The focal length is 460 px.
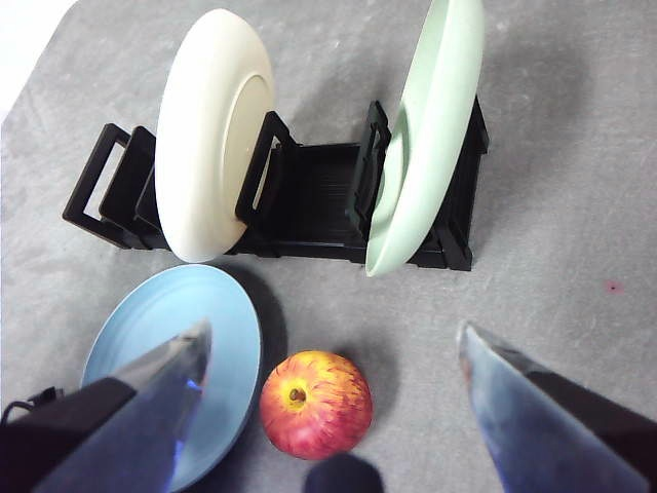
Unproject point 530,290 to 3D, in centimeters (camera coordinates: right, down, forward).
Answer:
(13.7, 3.2, 32.8)

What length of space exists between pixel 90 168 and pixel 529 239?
432 millimetres

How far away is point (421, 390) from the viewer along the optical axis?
33.2cm

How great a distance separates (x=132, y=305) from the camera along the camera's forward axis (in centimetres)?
45.8

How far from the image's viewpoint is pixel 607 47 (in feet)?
1.242

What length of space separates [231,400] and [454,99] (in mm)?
297

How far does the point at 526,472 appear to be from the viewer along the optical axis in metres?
0.097

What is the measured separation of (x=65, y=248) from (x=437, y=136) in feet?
1.746

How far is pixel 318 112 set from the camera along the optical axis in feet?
1.611

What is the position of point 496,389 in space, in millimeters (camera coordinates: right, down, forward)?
(37, 34, 109)

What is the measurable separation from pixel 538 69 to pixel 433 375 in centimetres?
27.3

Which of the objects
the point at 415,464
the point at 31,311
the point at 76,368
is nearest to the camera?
the point at 415,464

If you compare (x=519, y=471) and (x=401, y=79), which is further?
(x=401, y=79)

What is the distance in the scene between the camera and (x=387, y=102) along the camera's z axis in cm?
45.7

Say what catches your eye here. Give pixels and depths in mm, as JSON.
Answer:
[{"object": "apple", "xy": [315, 404], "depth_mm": 292}, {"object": "blue plate", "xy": [228, 344], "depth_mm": 411}, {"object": "cream-white plate", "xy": [211, 134], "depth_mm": 304}, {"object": "plate rack", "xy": [308, 195], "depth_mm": 447}, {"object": "pale green plate", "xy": [430, 123], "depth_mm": 214}]

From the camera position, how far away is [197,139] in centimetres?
29.4

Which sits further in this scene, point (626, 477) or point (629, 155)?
point (629, 155)

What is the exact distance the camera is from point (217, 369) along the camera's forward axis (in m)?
0.408
